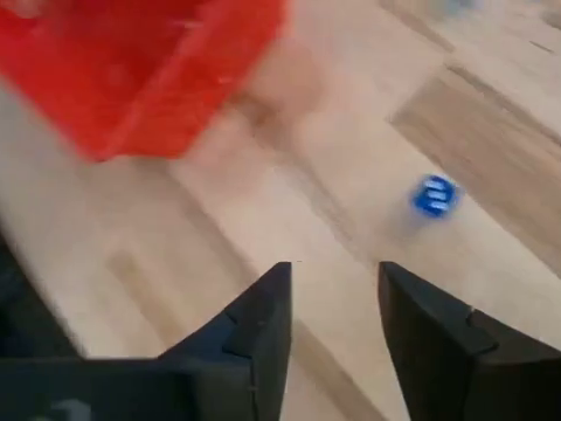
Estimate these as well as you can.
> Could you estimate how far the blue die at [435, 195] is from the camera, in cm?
14.8 cm.
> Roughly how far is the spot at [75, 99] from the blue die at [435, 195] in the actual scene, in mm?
170 mm.
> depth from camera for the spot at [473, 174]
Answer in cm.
15.6 cm.
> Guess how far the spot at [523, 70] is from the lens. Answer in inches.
6.1 in.
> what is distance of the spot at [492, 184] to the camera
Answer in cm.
15.3 cm.
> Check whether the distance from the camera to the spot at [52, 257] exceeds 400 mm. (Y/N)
N.
